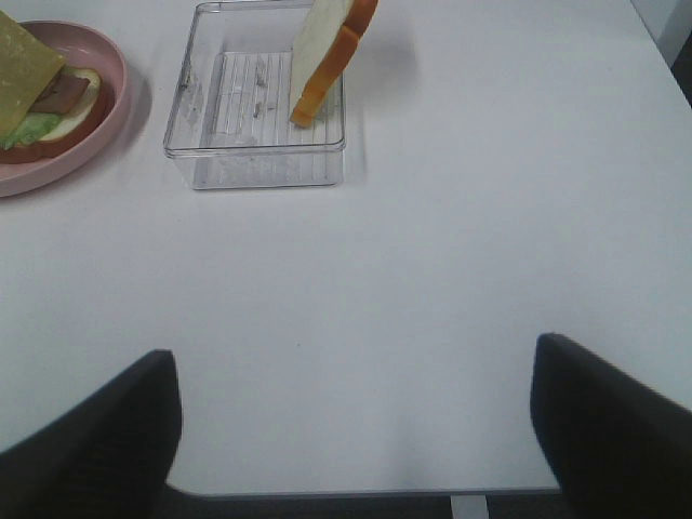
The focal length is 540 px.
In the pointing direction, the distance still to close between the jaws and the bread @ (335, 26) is 332 millimetres.
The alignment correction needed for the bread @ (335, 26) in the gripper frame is 1 millimetre left and 77 millimetres up.
